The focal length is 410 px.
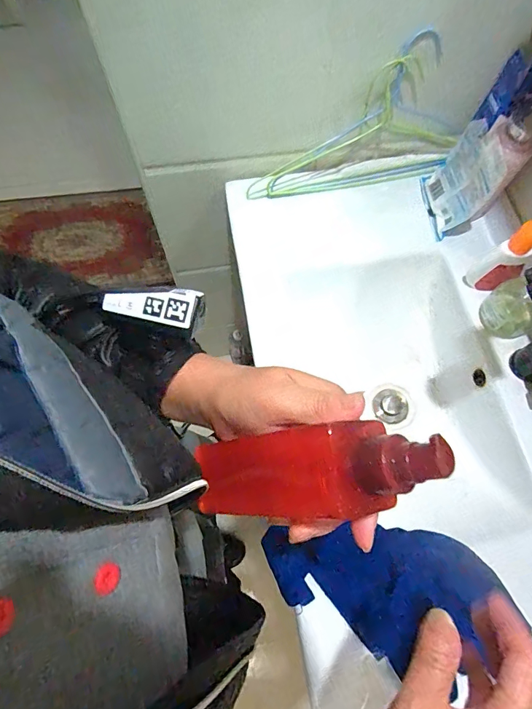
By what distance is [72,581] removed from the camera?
0.174 m

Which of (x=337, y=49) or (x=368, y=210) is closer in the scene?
(x=337, y=49)

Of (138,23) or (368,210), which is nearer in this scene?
(138,23)

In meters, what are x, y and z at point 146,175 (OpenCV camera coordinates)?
(-0.200, -0.298, 0.687)

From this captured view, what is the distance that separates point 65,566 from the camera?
174mm

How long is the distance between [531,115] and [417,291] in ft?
0.948

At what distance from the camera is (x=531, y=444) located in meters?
0.581

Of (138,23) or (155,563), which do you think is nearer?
(155,563)

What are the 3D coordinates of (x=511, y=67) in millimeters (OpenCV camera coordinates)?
(340, -397, 570)

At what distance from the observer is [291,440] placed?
212 mm

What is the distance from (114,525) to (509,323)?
2.031 ft

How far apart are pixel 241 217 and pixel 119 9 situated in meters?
0.314

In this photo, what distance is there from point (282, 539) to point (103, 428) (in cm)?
37.9

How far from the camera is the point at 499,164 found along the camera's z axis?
1.901 ft

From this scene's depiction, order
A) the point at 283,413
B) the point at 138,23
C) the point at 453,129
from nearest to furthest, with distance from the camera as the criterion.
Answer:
the point at 283,413, the point at 138,23, the point at 453,129

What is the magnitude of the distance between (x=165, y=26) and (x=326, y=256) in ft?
1.353

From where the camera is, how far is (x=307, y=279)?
770 millimetres

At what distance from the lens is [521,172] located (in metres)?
0.614

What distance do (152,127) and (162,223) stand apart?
0.531 feet

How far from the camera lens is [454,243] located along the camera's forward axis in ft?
2.301

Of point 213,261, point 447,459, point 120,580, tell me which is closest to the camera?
point 447,459

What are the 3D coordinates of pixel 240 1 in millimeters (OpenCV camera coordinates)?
(-32, -447, 521)

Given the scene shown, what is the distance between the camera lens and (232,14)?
0.536 m
